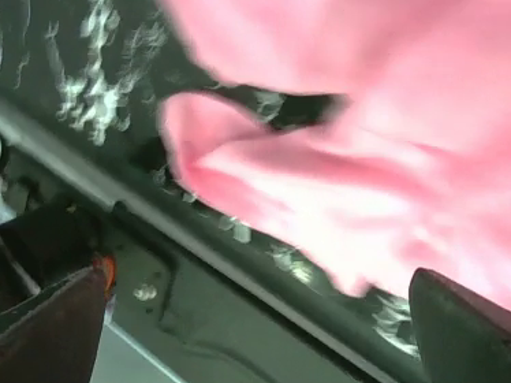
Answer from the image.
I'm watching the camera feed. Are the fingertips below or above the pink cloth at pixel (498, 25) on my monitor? below
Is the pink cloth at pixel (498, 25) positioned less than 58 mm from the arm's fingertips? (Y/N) N
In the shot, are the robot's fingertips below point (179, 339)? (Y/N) N
